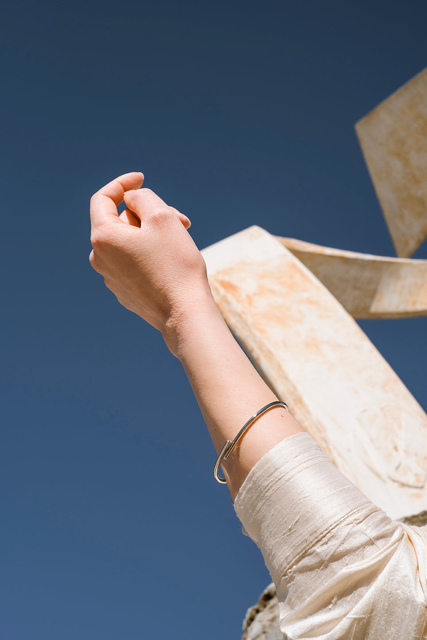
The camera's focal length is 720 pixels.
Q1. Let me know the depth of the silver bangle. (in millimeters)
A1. 478

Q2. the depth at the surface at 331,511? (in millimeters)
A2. 452

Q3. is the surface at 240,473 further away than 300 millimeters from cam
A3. Yes

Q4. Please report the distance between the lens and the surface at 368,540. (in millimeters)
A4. 447

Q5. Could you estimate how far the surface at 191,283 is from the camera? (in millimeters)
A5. 555

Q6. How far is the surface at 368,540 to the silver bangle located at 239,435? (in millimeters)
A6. 104

